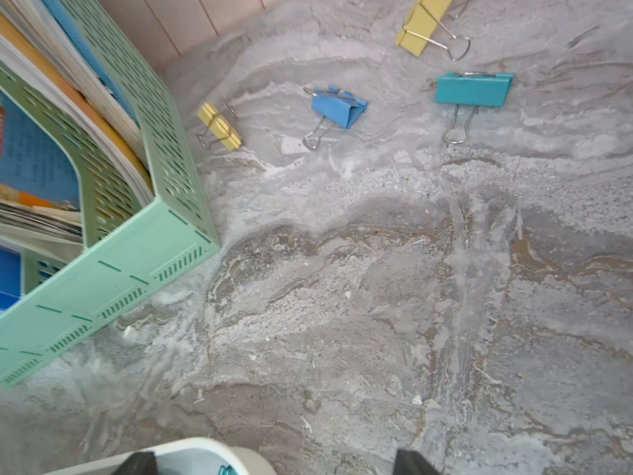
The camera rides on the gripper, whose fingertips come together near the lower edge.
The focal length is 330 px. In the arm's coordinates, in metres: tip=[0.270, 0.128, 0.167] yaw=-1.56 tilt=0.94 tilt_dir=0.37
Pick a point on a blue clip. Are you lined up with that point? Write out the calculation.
Blue clip: at (339, 108)
Spot straight below the gripper: (376, 446)
Offset right in the image ~ -0.003 m
Offset up in the image ~ 0.272 m
Image right, in the arm's axes = (cos(yaw), sin(yaw)) = (cos(-1.56), sin(-1.56)) = (0.011, -1.000)
Image up, in the arm's axes = (-sin(yaw), cos(yaw)) = (1.000, 0.011)
Move = offset right * image right + offset up * image up = -0.003 * (0.011, -1.000) + 0.272 * (1.000, 0.011) = (0.272, 0.006) m
Goal = tip + move = (0.270, 0.128) + (0.272, 0.006) = (0.542, 0.134) m
Distance to move = sqrt(0.272**2 + 0.006**2) = 0.272 m
Lined up (within 0.02 m)? 0.272 >= 0.02, so no
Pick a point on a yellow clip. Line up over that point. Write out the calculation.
Yellow clip: at (219, 126)
Spot straight below the gripper: (376, 446)
Offset right in the image ~ -0.123 m
Offset up in the image ~ 0.280 m
Image right, in the arm's axes = (cos(yaw), sin(yaw)) = (cos(-1.56), sin(-1.56)) = (0.011, -1.000)
Image up, in the arm's axes = (-sin(yaw), cos(yaw)) = (1.000, 0.011)
Move = offset right * image right + offset up * image up = -0.123 * (0.011, -1.000) + 0.280 * (1.000, 0.011) = (0.279, 0.126) m
Goal = tip + move = (0.270, 0.128) + (0.279, 0.126) = (0.549, 0.254) m
Distance to move = sqrt(0.279**2 + 0.126**2) = 0.306 m
Already lined up (within 0.02 m)? 0.306 >= 0.02, so no
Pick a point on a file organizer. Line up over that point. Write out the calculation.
File organizer: at (112, 277)
Spot straight below the gripper: (376, 446)
Offset right in the image ~ -0.222 m
Offset up in the image ~ 0.131 m
Image right, in the arm's axes = (cos(yaw), sin(yaw)) = (cos(-1.56), sin(-1.56)) = (0.011, -1.000)
Image up, in the arm's axes = (-sin(yaw), cos(yaw)) = (1.000, 0.011)
Move = offset right * image right + offset up * image up = -0.222 * (0.011, -1.000) + 0.131 * (1.000, 0.011) = (0.129, 0.223) m
Goal = tip + move = (0.270, 0.128) + (0.129, 0.223) = (0.399, 0.351) m
Distance to move = sqrt(0.129**2 + 0.223**2) = 0.258 m
Already lined up (within 0.02 m)? 0.258 >= 0.02, so no
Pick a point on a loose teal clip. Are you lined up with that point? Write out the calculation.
Loose teal clip: at (473, 89)
Spot straight below the gripper: (376, 446)
Offset right in the image ~ 0.105 m
Offset up in the image ~ 0.245 m
Image right, in the arm's axes = (cos(yaw), sin(yaw)) = (cos(-1.56), sin(-1.56)) = (0.011, -1.000)
Image up, in the arm's axes = (-sin(yaw), cos(yaw)) = (1.000, 0.011)
Move = offset right * image right + offset up * image up = 0.105 * (0.011, -1.000) + 0.245 * (1.000, 0.011) = (0.246, -0.102) m
Goal = tip + move = (0.270, 0.128) + (0.246, -0.102) = (0.516, 0.026) m
Distance to move = sqrt(0.246**2 + (-0.102)**2) = 0.266 m
Lined up (within 0.02 m)? 0.266 >= 0.02, so no
